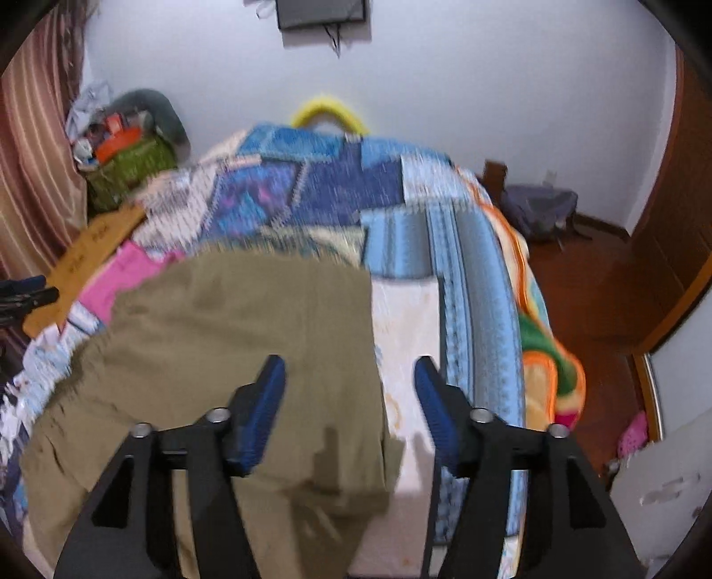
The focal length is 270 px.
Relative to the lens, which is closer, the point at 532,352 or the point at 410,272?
the point at 532,352

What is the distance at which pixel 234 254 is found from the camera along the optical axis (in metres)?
0.305

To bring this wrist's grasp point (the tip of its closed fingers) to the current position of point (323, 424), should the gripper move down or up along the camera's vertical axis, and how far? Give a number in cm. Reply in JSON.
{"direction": "down", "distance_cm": 6.4}

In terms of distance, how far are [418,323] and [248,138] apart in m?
0.620

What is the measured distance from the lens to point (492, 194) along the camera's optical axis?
730 millimetres

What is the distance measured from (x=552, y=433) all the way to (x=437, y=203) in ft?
1.206

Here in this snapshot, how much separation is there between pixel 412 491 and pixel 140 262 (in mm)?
582

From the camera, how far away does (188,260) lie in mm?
300

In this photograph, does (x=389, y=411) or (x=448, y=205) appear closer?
(x=389, y=411)

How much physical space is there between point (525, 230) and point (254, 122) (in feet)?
4.882

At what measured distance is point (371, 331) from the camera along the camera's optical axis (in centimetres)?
26.6

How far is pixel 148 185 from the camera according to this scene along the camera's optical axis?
812mm

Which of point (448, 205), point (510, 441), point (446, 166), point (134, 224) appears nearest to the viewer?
point (510, 441)

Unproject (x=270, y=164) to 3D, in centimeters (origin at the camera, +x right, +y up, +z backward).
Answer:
(-16.9, 28.5, -53.6)

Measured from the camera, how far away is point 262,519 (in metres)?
0.148

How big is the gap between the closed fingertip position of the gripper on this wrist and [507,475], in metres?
0.089

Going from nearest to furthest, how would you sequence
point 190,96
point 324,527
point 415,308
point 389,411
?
point 324,527, point 389,411, point 415,308, point 190,96

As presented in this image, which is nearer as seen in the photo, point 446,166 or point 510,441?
point 510,441

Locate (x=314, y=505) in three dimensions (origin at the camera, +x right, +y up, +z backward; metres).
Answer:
(-0.025, -0.159, -0.162)

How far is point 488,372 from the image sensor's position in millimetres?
235

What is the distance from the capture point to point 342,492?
0.170 meters

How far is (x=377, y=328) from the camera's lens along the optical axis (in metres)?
0.285

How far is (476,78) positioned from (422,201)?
3.646 ft

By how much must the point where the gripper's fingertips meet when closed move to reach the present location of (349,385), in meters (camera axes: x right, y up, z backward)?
(-0.001, -0.038, -0.090)

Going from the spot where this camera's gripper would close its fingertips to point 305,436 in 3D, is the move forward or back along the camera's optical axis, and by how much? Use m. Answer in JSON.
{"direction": "forward", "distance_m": 0.063}

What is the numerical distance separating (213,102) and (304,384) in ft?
5.215

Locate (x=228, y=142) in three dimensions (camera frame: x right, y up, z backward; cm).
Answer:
(-32.2, 40.8, -60.3)
